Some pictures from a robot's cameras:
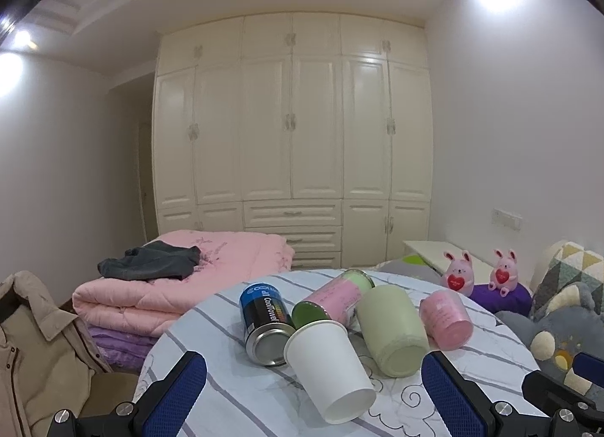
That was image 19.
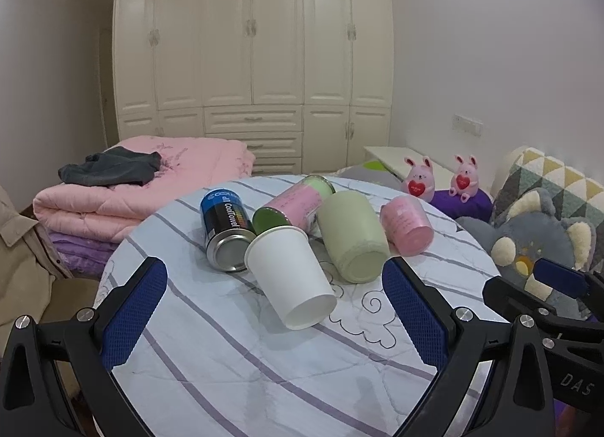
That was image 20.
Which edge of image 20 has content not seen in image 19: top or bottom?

Bottom

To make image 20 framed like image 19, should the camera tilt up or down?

Up

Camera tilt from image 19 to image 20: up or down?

Down

